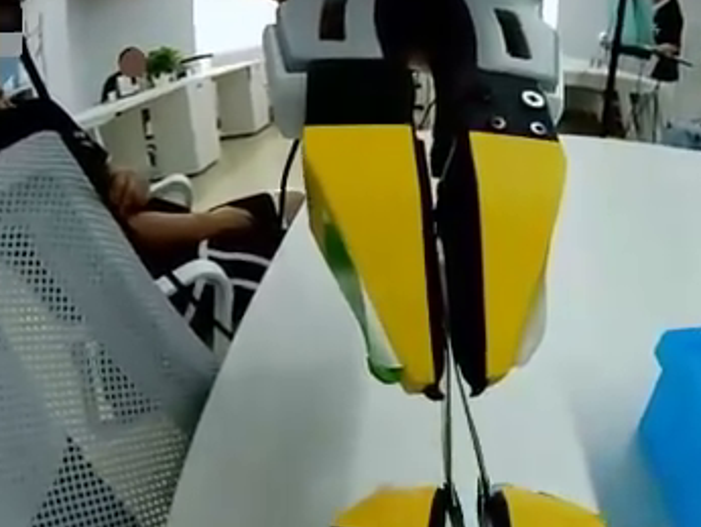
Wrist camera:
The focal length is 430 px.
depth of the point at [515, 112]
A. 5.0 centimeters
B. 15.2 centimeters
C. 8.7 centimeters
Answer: C.
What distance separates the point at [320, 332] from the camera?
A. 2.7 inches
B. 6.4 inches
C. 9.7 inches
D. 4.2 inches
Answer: C.
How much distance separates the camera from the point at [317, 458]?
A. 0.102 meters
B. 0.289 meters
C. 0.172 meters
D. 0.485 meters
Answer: C.
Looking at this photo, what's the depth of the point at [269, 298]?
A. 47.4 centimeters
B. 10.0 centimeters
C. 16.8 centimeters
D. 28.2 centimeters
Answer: D.
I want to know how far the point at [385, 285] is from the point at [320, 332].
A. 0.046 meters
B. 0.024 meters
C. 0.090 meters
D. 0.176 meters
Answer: D.
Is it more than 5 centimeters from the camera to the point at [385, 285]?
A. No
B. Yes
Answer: B.
